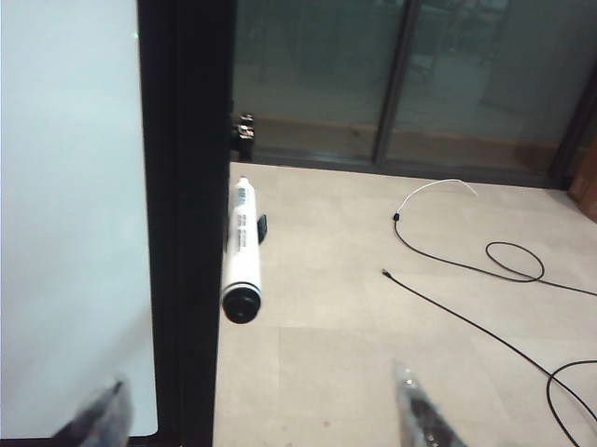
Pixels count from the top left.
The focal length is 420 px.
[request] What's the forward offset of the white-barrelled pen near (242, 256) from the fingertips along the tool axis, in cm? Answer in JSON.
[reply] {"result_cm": 8.8}
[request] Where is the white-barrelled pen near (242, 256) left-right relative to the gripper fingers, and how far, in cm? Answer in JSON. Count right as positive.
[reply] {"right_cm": -2.0}
